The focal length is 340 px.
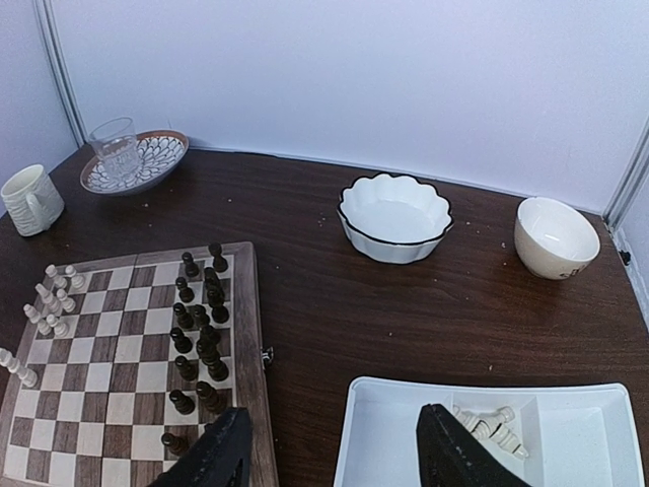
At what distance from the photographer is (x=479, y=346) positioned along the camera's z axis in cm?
31.5

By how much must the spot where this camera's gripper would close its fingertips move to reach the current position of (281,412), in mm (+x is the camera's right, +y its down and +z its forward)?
(-43, 93, 177)

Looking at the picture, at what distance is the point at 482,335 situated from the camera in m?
0.324

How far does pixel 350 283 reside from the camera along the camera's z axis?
1.232ft

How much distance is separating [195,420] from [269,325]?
0.409 feet

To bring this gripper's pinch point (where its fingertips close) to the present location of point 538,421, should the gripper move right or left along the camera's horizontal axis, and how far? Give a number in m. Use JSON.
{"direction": "right", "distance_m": 0.171}

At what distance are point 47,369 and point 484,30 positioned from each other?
673 millimetres

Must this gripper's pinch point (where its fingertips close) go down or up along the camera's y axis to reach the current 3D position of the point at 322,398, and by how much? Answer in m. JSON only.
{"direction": "down", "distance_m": 0.083}

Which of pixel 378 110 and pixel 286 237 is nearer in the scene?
pixel 286 237

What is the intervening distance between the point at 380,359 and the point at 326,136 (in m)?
0.393

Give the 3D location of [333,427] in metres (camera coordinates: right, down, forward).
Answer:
(0.003, 0.156, 0.260)

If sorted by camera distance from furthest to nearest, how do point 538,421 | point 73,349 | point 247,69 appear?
point 247,69 > point 73,349 > point 538,421

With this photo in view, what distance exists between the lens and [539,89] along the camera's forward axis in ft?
1.369

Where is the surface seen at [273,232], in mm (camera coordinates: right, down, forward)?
(-72, -10, 435)

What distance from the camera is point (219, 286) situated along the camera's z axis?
317mm

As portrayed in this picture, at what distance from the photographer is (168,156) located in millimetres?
567

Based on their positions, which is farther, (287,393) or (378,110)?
(378,110)

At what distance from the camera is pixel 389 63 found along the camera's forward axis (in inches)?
18.11

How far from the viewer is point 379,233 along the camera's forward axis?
16.78 inches

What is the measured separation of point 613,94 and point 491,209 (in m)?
0.288

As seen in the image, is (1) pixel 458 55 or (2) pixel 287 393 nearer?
(2) pixel 287 393

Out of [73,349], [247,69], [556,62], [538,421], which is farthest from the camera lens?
[247,69]

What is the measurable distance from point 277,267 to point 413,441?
0.237 m

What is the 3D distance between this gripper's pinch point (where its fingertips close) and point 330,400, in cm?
20.4

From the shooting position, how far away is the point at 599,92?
38.3 cm

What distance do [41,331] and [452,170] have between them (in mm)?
633

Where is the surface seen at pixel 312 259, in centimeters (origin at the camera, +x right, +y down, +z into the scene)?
(-2.0, 2.1, 40.2)
